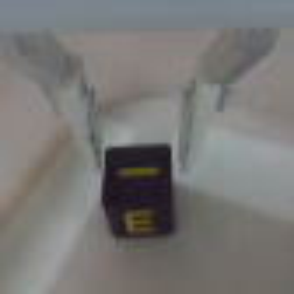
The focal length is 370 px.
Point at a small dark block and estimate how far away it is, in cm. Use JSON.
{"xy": [138, 197], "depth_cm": 17.4}
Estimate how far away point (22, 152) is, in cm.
21.2
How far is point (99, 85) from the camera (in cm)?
24.7
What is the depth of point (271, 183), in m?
0.220
